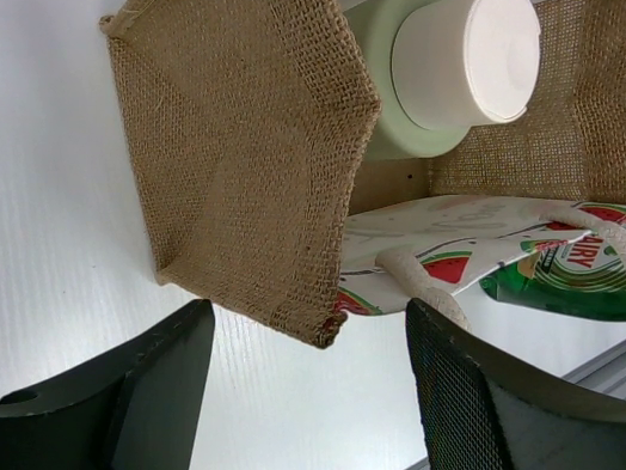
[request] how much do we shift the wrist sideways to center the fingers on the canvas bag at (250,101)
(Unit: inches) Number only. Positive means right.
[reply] -0.8
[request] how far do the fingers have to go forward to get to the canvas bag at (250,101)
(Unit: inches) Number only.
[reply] 2.5
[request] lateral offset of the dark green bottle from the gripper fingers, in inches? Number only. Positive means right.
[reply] 8.1
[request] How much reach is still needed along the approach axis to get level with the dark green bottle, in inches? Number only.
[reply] 5.1
